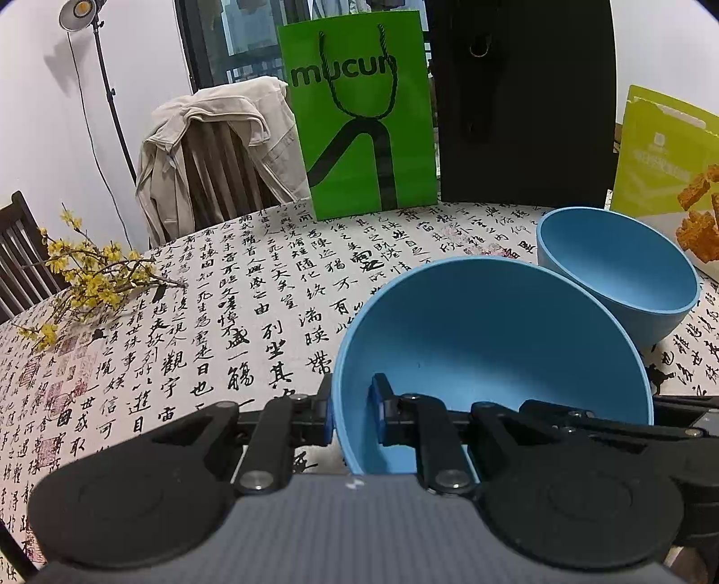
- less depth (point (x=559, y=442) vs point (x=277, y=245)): point (x=559, y=442)
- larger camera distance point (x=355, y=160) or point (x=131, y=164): point (x=131, y=164)
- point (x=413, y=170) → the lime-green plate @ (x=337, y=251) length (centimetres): not in this picture
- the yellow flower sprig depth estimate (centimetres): 34
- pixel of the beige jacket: (x=169, y=163)
